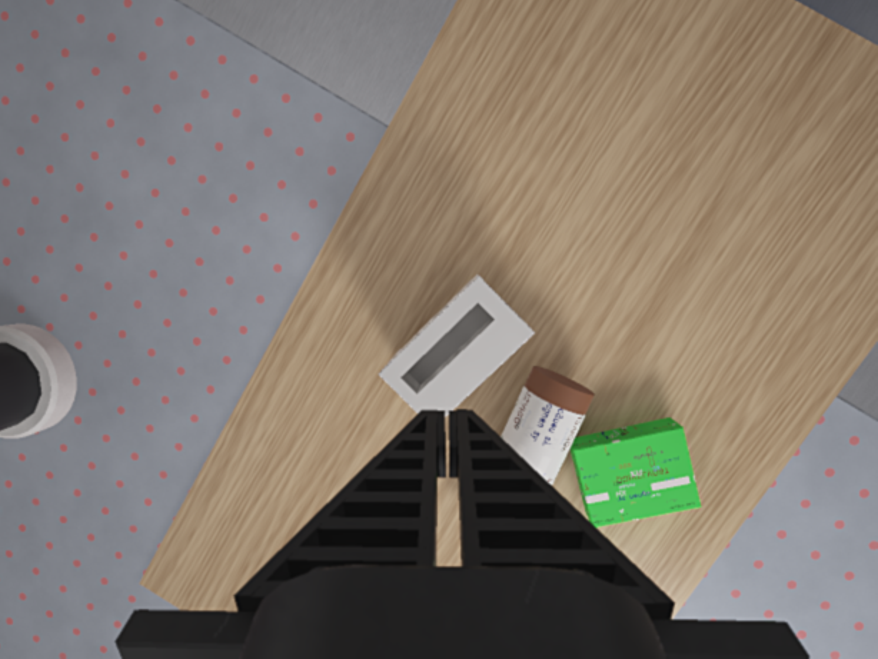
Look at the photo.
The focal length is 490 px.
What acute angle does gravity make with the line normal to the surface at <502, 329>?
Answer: 0 degrees
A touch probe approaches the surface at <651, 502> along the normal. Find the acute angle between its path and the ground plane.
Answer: 90 degrees
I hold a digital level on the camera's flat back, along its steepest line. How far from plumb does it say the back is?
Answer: 82 degrees
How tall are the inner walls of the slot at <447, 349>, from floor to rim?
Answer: 1 inch
